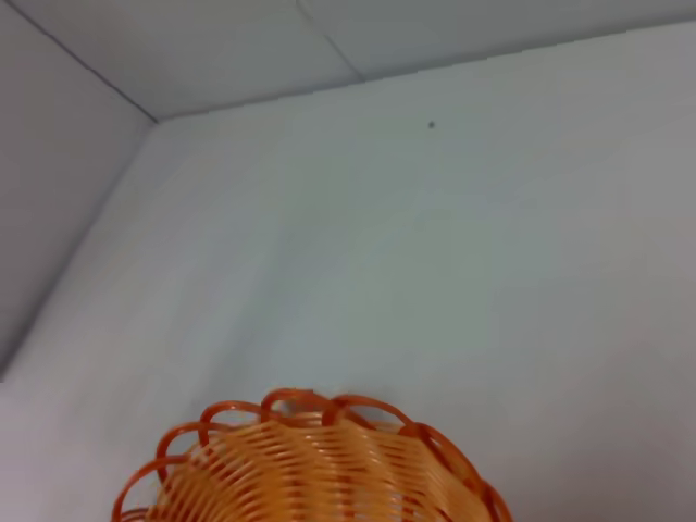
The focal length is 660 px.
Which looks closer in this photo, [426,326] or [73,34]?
[426,326]

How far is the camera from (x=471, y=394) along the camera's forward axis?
33.7 centimetres

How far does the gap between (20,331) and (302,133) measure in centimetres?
45.2

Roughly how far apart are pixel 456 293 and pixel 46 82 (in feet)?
2.02

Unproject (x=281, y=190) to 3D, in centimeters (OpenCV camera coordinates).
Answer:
(-6.4, -6.2, 56.8)

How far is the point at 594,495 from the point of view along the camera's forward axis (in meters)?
0.27

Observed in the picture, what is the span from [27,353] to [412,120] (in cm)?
52.5

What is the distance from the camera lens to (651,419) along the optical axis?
0.900ft

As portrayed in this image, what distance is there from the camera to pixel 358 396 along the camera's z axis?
1.264 feet

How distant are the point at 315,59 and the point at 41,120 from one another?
39.1 centimetres

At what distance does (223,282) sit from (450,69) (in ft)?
0.82

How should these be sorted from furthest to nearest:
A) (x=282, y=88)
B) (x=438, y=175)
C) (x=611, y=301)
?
(x=282, y=88) → (x=438, y=175) → (x=611, y=301)

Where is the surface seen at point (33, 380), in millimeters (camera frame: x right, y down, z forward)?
(-340, 124, 701)

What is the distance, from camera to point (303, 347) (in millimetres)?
442

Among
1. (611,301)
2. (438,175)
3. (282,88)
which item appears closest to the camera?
(611,301)

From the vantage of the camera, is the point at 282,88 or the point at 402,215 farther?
the point at 282,88

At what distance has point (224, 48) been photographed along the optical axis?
24.14 inches

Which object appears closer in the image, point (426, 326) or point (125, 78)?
point (426, 326)

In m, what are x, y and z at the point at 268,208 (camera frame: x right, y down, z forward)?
(-0.075, -0.047, 0.567)

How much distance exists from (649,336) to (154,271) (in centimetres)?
48.1

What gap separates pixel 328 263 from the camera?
1.547ft

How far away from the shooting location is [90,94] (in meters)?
0.81

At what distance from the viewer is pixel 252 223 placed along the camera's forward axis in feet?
1.87
